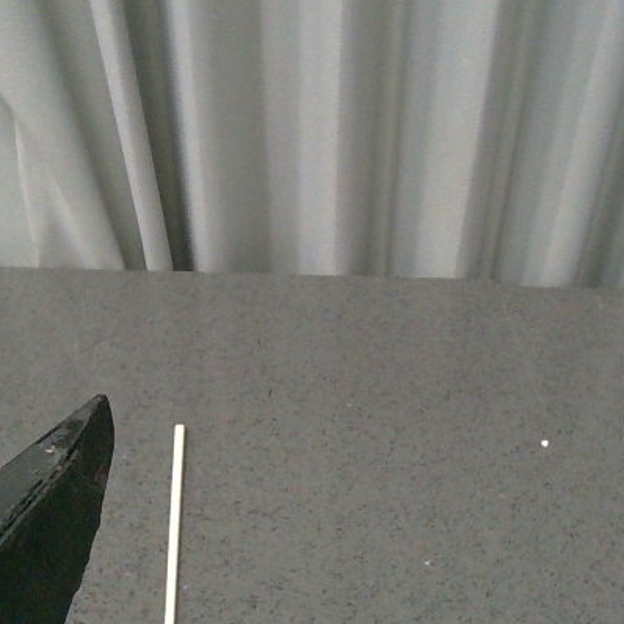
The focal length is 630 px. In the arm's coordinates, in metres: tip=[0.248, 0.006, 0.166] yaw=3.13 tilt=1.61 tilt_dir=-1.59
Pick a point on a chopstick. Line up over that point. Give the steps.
Chopstick: pixel (173, 532)
Spot straight below the gripper: below the image
Offset right in the image ≈ -0.100 m
Offset up in the image ≈ 0.199 m
Image right, in the arm's axes = (cos(yaw), sin(yaw)) = (cos(3.13), sin(3.13)) = (-1.000, 0.012)
Image up, in the arm's axes = (-sin(yaw), cos(yaw)) = (-0.012, -1.000)
Move = offset right * image right + offset up * image up = -0.100 * (-1.000, 0.012) + 0.199 * (-0.012, -1.000) = (0.098, -0.200) m
New position = tip + move = (0.248, 0.006) + (0.098, -0.200) = (0.346, -0.194) m
Length of the move = sqrt(0.098^2 + (-0.200)^2) = 0.223 m
Lined up already (within 0.02 m)? 0.223 >= 0.02, so no
